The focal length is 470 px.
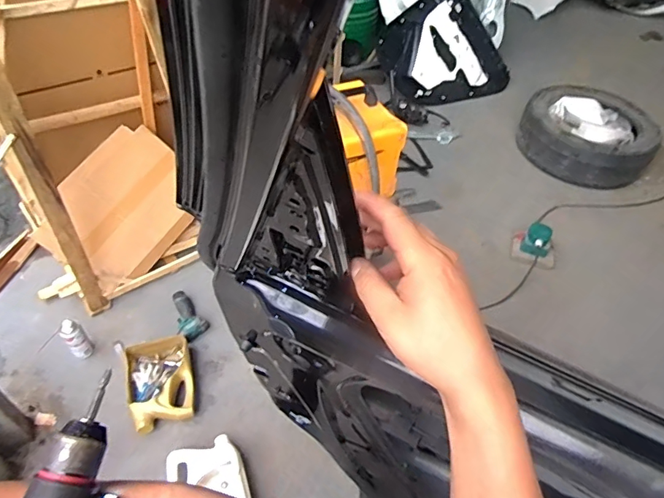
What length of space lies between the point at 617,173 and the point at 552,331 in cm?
114.6

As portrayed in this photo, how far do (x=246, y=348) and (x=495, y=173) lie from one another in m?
2.321

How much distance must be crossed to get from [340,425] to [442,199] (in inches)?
76.27

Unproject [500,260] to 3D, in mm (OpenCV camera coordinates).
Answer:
(756, 51, 2102)

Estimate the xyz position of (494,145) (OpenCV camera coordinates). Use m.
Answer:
(0.941, -0.603, 2.715)

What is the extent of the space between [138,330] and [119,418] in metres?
0.330

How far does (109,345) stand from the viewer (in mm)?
1699

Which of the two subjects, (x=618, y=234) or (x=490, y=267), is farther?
(x=618, y=234)

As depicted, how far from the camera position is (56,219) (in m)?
1.449

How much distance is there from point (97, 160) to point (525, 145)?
2161mm

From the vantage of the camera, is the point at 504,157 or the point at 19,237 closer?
the point at 19,237

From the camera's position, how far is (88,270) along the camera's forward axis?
1650 mm

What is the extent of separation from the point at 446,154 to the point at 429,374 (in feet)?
8.209

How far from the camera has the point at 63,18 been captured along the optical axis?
152.3 centimetres

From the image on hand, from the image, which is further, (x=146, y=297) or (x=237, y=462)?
(x=146, y=297)

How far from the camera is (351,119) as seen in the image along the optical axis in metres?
1.212

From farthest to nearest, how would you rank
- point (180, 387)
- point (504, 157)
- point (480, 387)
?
point (504, 157) → point (180, 387) → point (480, 387)

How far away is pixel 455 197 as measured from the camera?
242.7 cm

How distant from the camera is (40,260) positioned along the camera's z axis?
190.3 cm

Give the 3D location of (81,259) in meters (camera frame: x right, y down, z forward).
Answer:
(-0.861, 0.037, 1.612)

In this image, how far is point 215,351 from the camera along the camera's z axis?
1.712 meters

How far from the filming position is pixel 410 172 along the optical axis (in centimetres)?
251.0

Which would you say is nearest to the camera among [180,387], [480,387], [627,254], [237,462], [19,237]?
[480,387]
